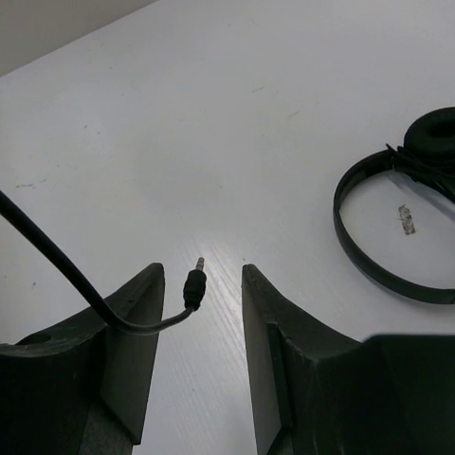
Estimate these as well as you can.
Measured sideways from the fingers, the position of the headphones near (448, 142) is 0.199 m right.
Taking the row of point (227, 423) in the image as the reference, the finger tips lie above it.
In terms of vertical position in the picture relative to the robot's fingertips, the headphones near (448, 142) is further up.
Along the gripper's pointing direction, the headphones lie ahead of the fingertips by 0.171 m.
